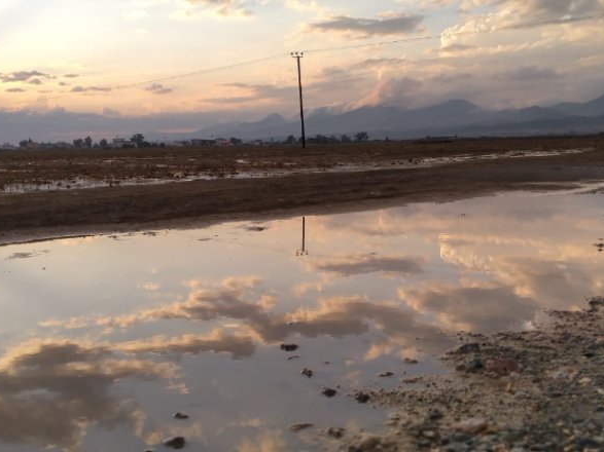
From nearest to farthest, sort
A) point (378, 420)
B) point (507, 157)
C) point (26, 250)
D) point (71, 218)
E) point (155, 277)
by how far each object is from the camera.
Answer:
1. point (378, 420)
2. point (155, 277)
3. point (26, 250)
4. point (71, 218)
5. point (507, 157)

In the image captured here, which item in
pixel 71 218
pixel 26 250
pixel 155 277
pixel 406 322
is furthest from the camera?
pixel 71 218

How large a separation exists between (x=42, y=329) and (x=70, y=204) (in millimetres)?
14610

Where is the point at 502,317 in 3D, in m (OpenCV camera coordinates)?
(2.81, 1.29, 8.28)

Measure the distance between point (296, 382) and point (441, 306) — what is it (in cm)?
343

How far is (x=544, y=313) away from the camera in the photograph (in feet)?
27.4

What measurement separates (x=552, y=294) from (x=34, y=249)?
12051mm

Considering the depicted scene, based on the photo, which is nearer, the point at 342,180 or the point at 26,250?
the point at 26,250

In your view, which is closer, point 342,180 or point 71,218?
point 71,218

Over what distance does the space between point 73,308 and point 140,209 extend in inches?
479

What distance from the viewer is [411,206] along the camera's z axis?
21751 mm

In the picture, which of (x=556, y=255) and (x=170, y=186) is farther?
(x=170, y=186)

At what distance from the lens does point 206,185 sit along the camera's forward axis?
3007cm

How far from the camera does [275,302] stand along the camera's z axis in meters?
9.68

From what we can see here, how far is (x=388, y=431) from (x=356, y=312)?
12.9 ft

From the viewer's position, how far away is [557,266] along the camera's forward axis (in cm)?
1141

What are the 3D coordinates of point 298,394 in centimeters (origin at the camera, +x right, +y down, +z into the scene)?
(-3, 171, 605)

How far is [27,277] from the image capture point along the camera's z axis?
11946 mm

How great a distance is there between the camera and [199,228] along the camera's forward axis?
17725 millimetres

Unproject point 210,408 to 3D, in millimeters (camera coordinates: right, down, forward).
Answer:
(-884, 1769, 5840)

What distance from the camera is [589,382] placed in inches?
221

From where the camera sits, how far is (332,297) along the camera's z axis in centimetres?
986

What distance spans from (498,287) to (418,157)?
2126 inches
